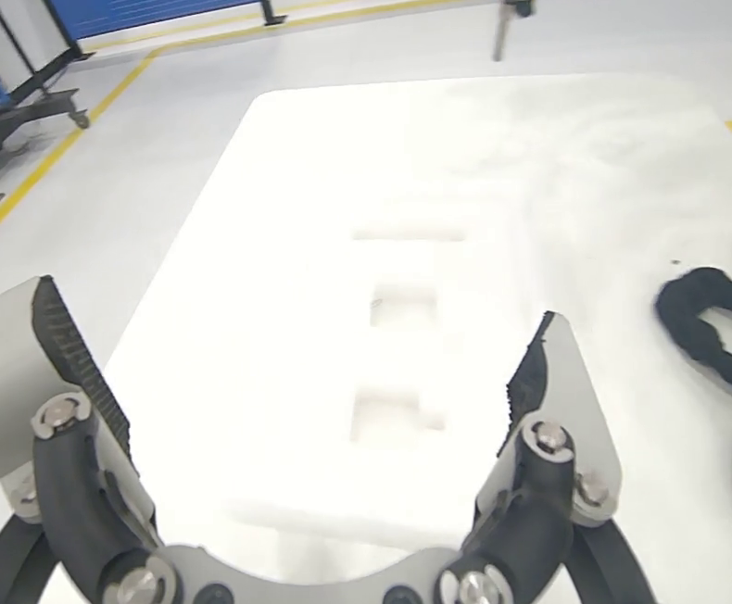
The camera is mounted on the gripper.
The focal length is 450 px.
In this picture, how far from the camera is the spot at (612,371)? Answer in a sentence.
From the viewpoint of this photo, the spot at (612,371) is 0.329 metres away.
Note to self: check how much farther the spot at (50,123) is from the camera than the spot at (634,584). Answer in a sentence.
The difference in camera distance, the spot at (50,123) minus the spot at (634,584), is 2.237 metres.
Which is more close to camera, the spot at (309,407) or the spot at (165,364)? Answer in a sentence.
Comparing how far the spot at (309,407) and the spot at (165,364) are from the camera, the nearer is the spot at (309,407).
The spot at (185,441) or the spot at (194,237): which one is nearer the camera? Answer in a sentence.
Weighing the spot at (185,441) against the spot at (194,237) for camera distance, the nearer is the spot at (185,441).
The spot at (634,584) to the spot at (50,123), how far? Answer in a sentence.
As the crow flies, the spot at (634,584) to the spot at (50,123) is 3.103 metres.
If you measured straight from the spot at (194,237) to the spot at (185,441) with a ruler, what would you get? Answer in a sentence.
The spot at (185,441) lies at a distance from the spot at (194,237) of about 0.233 metres.
